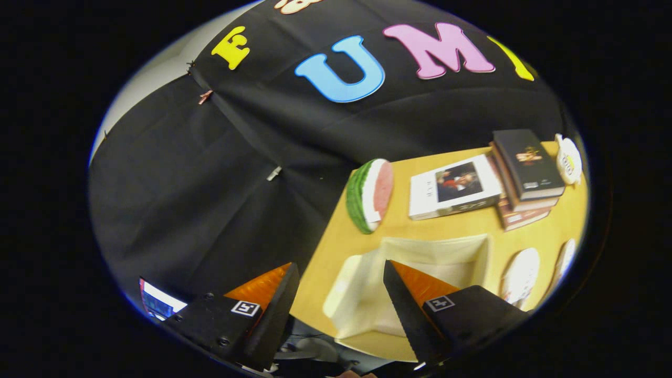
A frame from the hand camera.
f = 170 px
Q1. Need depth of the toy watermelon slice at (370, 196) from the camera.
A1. 0.555 metres

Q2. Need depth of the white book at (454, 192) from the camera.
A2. 0.420 metres

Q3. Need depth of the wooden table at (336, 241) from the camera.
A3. 0.662 metres

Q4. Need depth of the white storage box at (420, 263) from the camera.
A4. 0.372 metres

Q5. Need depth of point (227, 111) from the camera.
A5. 0.802 metres

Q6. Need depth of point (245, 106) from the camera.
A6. 0.782 metres

